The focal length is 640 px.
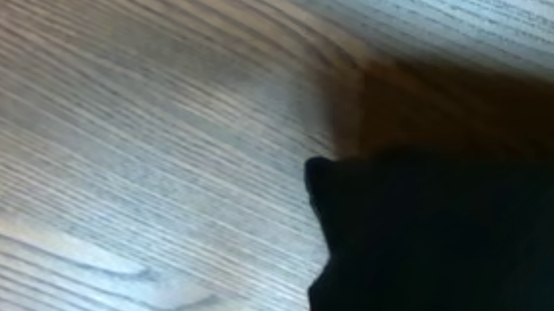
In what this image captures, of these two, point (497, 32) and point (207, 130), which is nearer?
point (497, 32)

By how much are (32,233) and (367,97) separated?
18.8 cm

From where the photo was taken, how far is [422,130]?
1.071 feet

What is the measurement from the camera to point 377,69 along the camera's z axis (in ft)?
1.04

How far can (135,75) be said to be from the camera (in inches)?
12.71

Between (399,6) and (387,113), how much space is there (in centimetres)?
5.4

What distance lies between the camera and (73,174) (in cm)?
34.2

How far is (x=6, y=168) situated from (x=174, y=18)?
11.6 centimetres

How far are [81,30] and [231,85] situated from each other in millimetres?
74

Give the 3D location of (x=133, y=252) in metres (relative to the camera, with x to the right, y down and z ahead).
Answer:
(-0.075, 0.052, 0.357)

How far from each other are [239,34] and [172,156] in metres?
0.07

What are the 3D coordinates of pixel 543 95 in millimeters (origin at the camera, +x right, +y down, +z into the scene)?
(138, -31, 317)

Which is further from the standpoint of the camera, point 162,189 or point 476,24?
point 162,189

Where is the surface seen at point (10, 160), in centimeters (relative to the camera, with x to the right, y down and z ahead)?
(-13.1, 0.2, 34.1)

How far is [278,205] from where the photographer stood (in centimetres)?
34.5

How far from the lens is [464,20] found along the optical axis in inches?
12.04

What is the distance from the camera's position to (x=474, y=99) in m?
0.32

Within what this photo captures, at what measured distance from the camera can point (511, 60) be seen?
31.1 cm

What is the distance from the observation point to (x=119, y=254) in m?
0.36

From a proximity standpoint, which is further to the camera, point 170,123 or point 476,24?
point 170,123

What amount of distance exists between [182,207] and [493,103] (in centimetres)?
17.1
